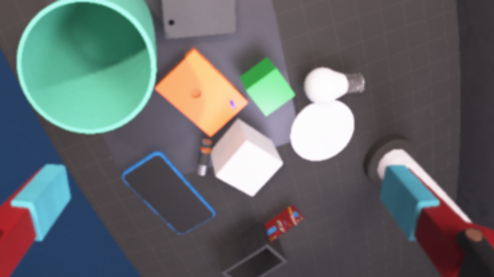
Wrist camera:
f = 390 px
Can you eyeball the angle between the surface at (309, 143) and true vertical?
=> approximately 90 deg
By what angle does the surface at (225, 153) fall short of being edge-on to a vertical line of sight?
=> approximately 1 deg
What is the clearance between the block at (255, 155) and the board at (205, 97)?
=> approximately 1.3 cm
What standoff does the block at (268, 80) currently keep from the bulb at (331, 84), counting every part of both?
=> approximately 2.1 cm
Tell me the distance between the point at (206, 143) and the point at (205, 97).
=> approximately 6.7 cm
